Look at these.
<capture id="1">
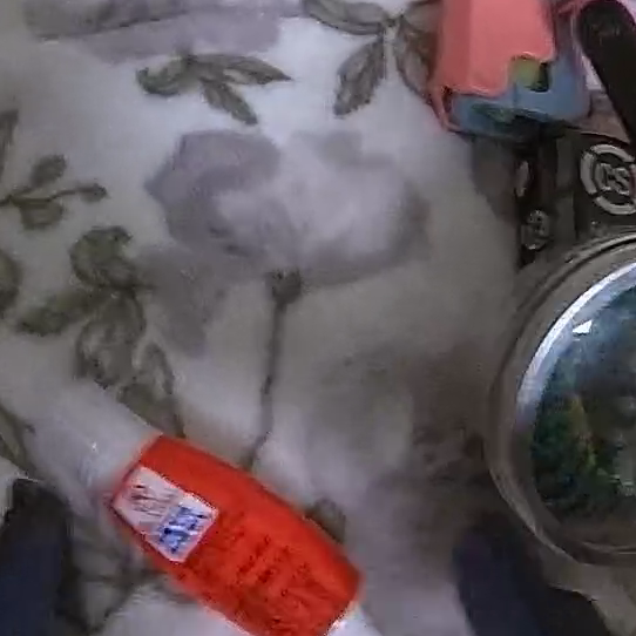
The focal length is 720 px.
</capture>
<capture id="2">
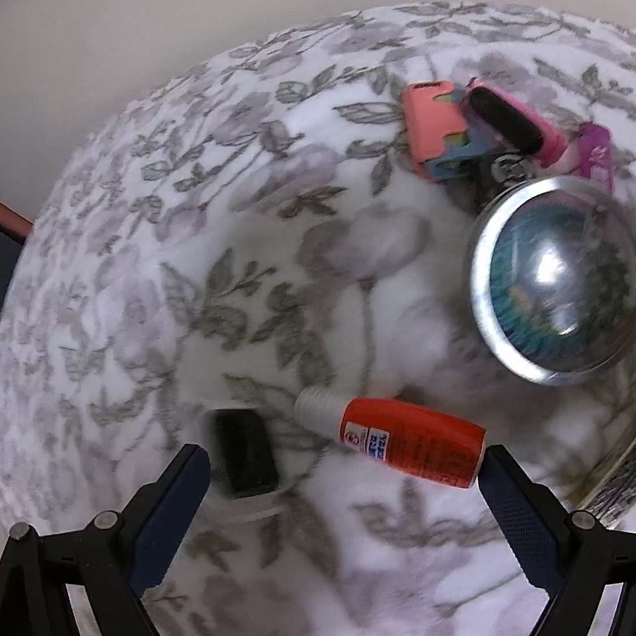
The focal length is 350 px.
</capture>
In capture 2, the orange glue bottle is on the right.
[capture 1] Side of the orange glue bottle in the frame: left.
